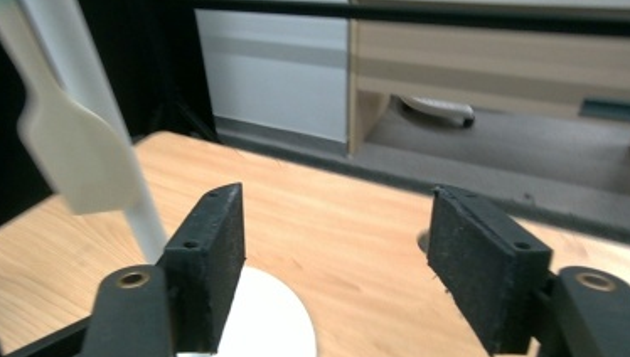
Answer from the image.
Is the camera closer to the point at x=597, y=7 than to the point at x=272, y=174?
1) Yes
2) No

2

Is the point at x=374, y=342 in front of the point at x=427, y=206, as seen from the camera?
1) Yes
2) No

1

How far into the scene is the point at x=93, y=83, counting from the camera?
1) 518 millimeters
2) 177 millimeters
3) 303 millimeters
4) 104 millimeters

2

